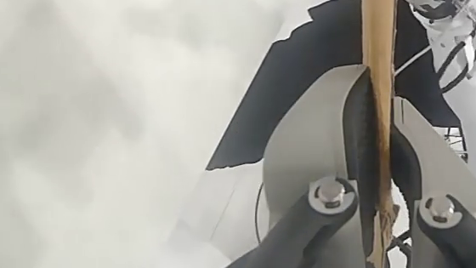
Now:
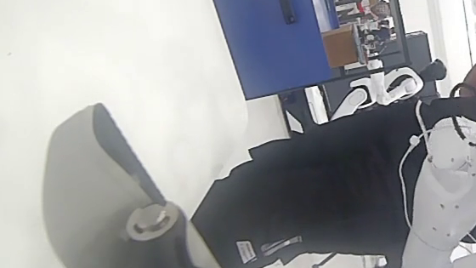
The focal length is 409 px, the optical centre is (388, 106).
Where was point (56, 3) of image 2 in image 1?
out of view
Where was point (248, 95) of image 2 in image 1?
out of view
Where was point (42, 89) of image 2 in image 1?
out of view
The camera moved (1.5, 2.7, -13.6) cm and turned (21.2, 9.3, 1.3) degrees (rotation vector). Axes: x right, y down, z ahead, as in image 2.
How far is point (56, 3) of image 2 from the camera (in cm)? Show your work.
In image 1: out of view, so can't triangulate
Depth ≈ 33.1 cm
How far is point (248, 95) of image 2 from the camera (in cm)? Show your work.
In image 1: out of view, so can't triangulate
Depth ≈ 88.6 cm
